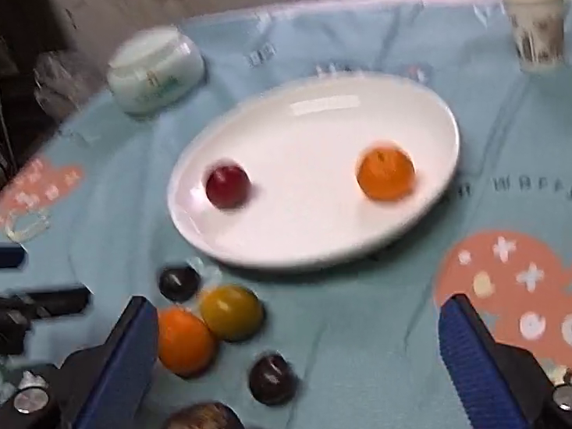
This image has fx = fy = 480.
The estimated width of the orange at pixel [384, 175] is 44mm.
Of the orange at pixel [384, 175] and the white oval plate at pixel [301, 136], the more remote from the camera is the white oval plate.
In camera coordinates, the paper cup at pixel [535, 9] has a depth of 416mm.
